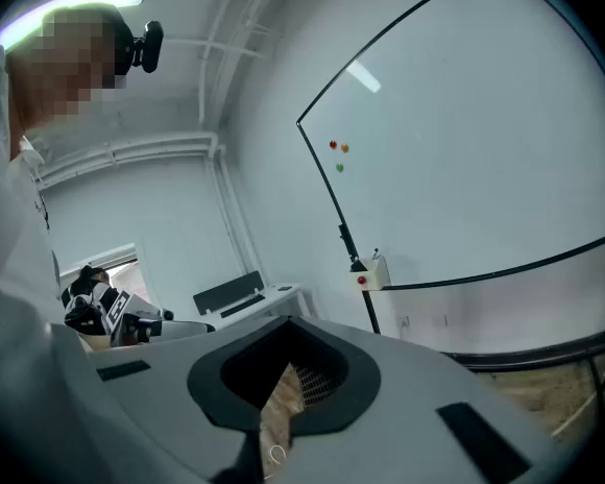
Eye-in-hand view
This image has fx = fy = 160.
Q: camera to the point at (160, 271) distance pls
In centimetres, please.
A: 132.6 centimetres.
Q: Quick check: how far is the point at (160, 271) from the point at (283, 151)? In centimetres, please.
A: 180.0 centimetres.
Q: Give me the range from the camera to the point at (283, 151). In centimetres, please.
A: 135.7 centimetres.
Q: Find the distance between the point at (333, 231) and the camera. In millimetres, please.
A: 1191 millimetres.
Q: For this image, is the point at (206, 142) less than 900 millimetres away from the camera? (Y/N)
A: N.
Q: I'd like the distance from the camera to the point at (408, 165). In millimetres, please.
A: 426 millimetres.
